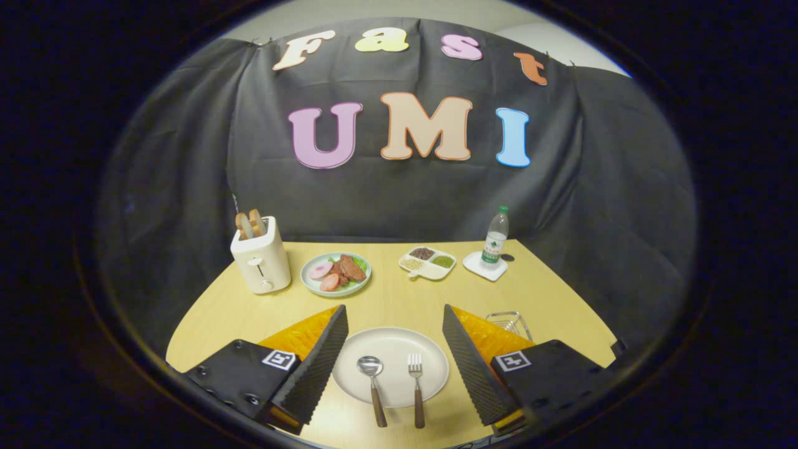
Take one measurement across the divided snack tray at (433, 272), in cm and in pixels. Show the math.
Physical size ≈ 16.4 cm
Opposite edges: (404, 254), (451, 270)
Size in the image = √((451 - 404)² + (270 - 254)²) = 50 px
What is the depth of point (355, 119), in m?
0.65
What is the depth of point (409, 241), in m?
0.88
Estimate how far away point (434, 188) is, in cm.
79.2
